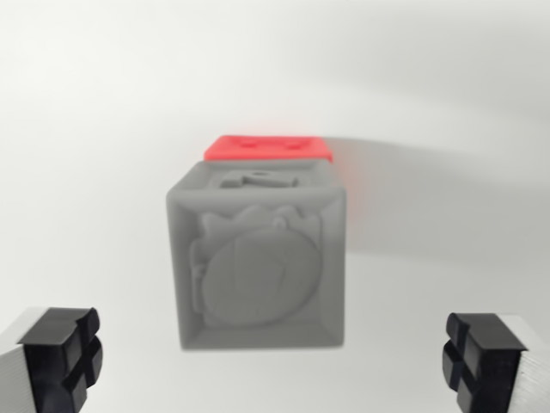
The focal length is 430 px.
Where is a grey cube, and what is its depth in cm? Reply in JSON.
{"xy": [259, 225], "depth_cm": 13.4}
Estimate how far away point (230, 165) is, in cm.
17.0
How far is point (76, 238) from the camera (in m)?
0.243
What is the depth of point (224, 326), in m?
0.142
